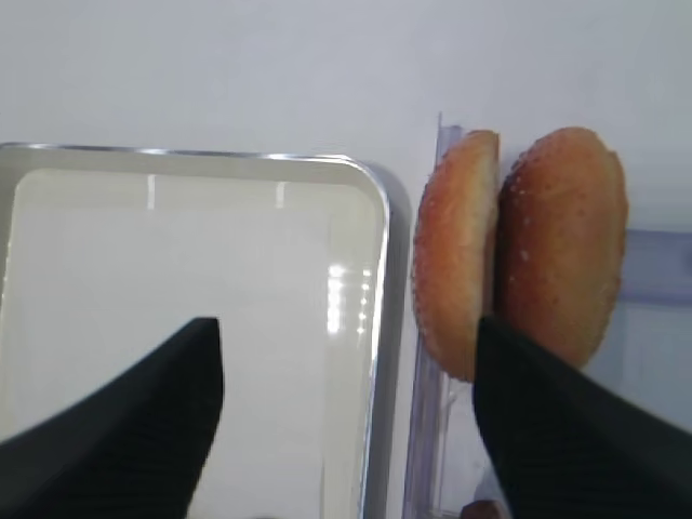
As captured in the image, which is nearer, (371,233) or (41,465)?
(41,465)

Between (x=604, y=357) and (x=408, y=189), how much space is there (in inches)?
4.88

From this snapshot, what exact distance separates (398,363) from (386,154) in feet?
0.363

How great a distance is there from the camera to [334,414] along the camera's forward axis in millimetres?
280

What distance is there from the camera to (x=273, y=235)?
0.958 ft

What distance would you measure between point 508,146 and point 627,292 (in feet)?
0.293

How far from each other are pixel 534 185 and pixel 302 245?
0.458ft

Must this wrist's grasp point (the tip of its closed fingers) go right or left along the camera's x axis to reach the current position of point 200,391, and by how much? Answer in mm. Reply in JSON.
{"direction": "left", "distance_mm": 29}

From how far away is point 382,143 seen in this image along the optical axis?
282 mm

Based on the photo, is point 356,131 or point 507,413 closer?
point 507,413

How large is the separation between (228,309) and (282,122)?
0.109 m

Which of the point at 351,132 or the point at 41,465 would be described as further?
the point at 351,132

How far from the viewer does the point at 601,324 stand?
17.0 centimetres

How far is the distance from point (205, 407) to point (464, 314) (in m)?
0.085

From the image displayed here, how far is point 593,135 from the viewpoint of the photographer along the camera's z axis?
187 millimetres

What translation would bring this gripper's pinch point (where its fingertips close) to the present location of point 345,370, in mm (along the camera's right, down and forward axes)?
(-1, 42, 157)

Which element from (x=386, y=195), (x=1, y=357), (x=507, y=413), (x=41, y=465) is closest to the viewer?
(x=41, y=465)

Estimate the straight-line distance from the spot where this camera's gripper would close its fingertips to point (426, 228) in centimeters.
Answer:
6.5

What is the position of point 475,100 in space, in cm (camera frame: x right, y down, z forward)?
(6.5, -7.3, 27.2)

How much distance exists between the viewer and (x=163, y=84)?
31.4 centimetres

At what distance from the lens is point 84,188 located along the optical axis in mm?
321

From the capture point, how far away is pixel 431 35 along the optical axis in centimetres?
27.9

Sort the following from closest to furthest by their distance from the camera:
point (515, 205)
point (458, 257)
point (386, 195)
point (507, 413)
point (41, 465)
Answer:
point (41, 465) < point (507, 413) < point (458, 257) < point (515, 205) < point (386, 195)

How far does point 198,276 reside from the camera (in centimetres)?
30.1

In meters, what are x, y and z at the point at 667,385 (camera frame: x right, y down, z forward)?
(0.145, 0.065, 0.243)

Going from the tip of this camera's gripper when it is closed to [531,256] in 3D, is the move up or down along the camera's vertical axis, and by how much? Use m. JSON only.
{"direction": "up", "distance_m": 0.020}

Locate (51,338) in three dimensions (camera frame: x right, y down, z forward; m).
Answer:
(-0.179, 0.058, 0.321)
